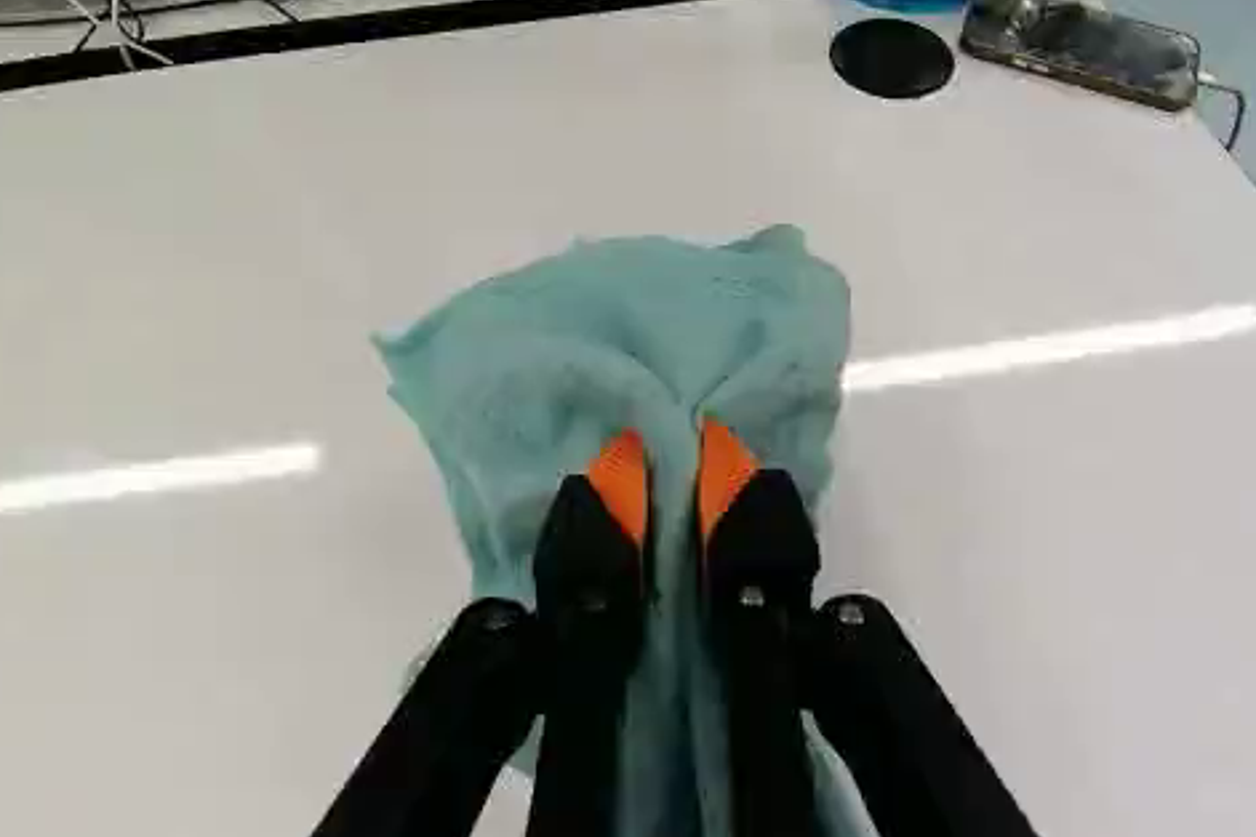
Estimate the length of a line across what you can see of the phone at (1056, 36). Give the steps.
Physical size ≈ 16.7 cm
Edges: (966, 11), (1199, 77)
Apparent size = √((1199 - 966)² + (77 - 11)²) = 242 px
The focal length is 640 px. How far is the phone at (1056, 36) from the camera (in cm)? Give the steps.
Depth = focal length × physical size / apparent size = 640 × 16.7 / 242 = 44.2 cm
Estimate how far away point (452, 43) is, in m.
0.48
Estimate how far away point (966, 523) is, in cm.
30.4
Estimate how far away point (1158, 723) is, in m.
0.26
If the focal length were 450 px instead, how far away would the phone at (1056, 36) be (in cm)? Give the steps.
Depth = focal length × physical size / apparent size = 450 × 16.7 / 242 = 31.1 cm
